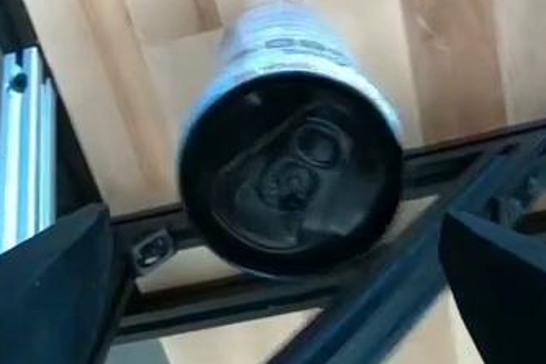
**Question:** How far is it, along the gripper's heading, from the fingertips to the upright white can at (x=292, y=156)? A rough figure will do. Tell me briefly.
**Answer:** Around 2 cm to go.

